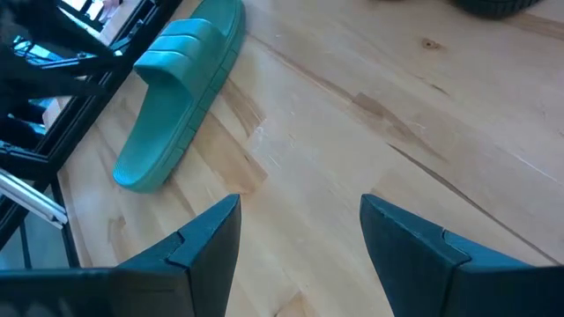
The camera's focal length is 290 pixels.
<question>Depth ordering question: pixel [209, 148] in front of pixel [334, 103] relative to the camera?</question>
<answer>no</answer>
<question>Could you work out the distance between pixel [243, 28] and pixel [209, 148]?</question>
<answer>15.2 centimeters</answer>
<question>Depth of pixel [131, 188] from the viewer?</question>
<answer>31.7 centimeters</answer>
<question>What depth would a depth sensor at the camera report for pixel [456, 105]?</question>
<answer>20.8 centimeters</answer>
<question>How much distance separates the camera from pixel [152, 240]?</question>
<answer>32.3 centimeters</answer>
<question>what's the real distance pixel [152, 240] to pixel [334, 103]</question>
<answer>24.9 centimeters</answer>
<question>For this image, is pixel [243, 28] less than 20 centimeters away from the camera?</question>
<answer>no</answer>
<question>How far is pixel [250, 55] from me, looking through this camera?</question>
<answer>33.0 centimeters</answer>
